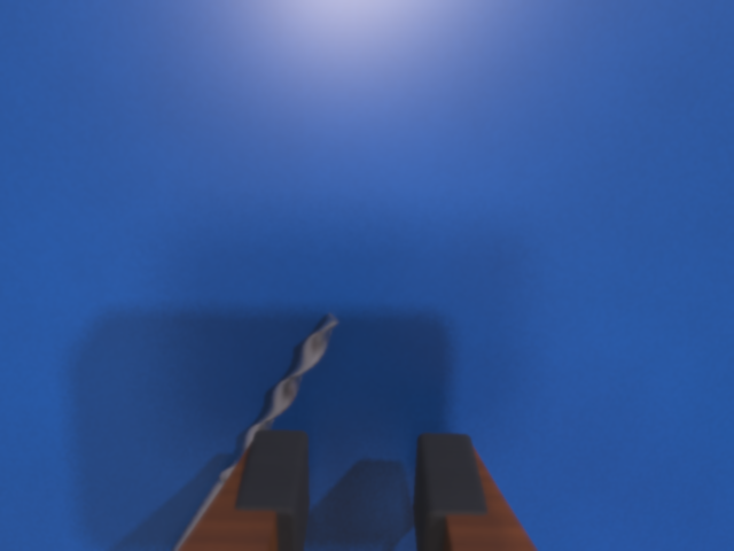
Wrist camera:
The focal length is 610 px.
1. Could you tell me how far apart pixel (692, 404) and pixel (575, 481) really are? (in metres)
0.023
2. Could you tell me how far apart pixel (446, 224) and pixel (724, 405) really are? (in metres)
0.056
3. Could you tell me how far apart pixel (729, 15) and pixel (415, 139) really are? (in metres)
0.048
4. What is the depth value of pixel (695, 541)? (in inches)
4.2
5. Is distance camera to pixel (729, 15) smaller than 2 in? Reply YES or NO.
NO
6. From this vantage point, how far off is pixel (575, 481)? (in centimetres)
10.2
